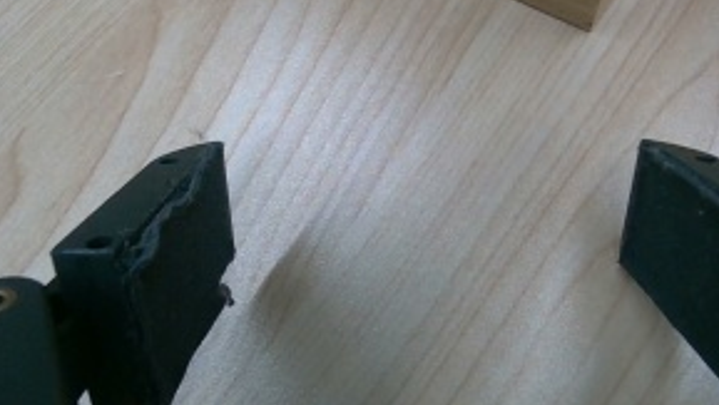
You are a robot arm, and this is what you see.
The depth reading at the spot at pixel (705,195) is 69 millimeters.
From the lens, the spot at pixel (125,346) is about 67 millimeters away.
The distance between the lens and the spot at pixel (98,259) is 63 millimeters.
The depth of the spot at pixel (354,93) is 123 millimeters.
